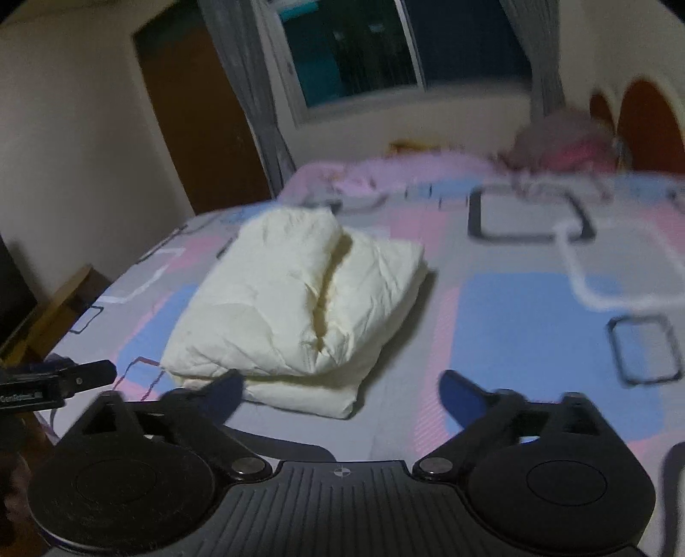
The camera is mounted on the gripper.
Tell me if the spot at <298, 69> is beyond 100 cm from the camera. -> yes
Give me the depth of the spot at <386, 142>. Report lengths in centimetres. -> 190
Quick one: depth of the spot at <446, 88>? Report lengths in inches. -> 64
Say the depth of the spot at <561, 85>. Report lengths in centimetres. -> 130
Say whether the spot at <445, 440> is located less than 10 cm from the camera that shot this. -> no
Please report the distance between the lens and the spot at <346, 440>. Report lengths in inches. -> 11
